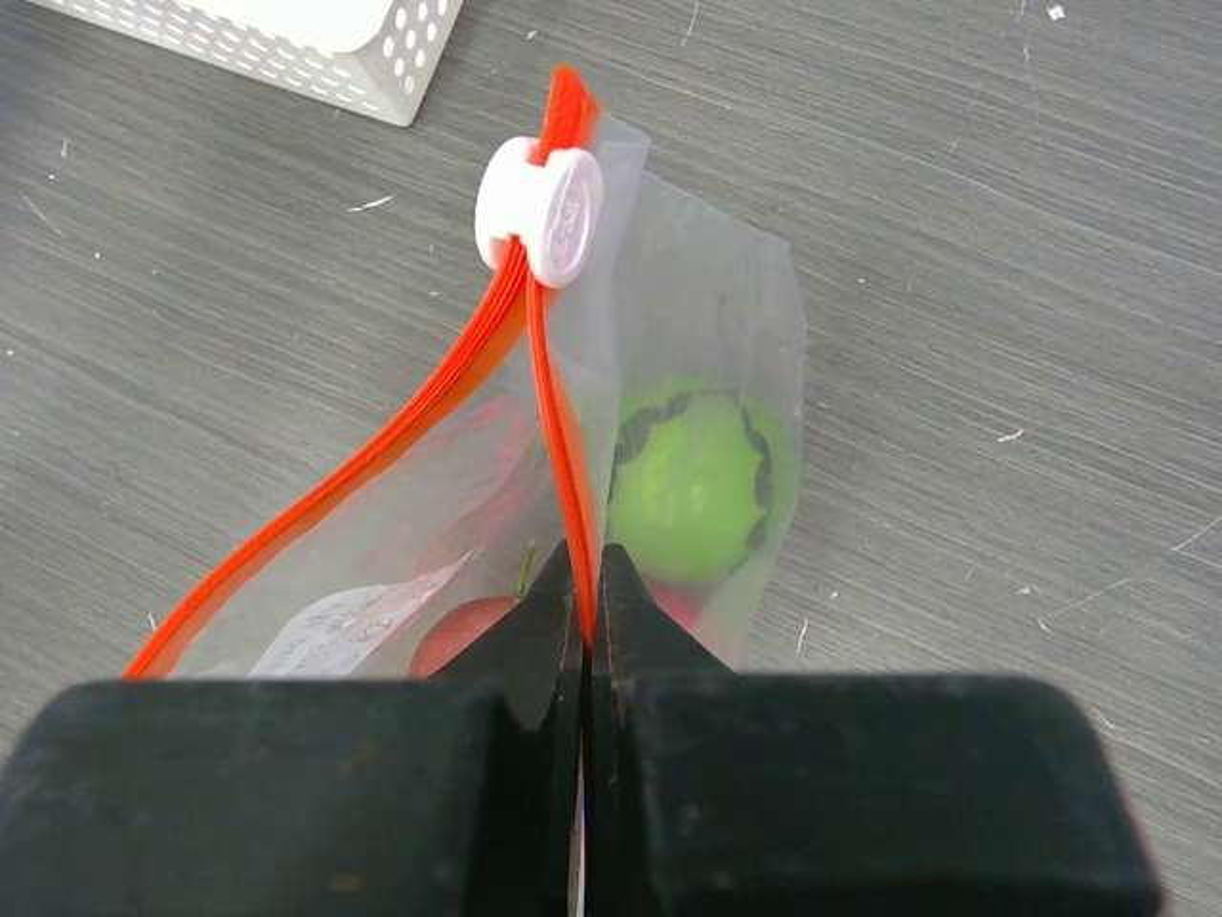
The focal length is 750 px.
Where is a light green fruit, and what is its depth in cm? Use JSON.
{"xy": [707, 459], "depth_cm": 36.1}
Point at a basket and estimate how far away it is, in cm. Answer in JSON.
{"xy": [358, 56], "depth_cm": 32.0}
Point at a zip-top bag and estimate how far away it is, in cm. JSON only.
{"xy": [392, 554], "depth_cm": 37.8}
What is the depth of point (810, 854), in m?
0.03
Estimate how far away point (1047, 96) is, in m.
0.36
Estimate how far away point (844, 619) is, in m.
0.35
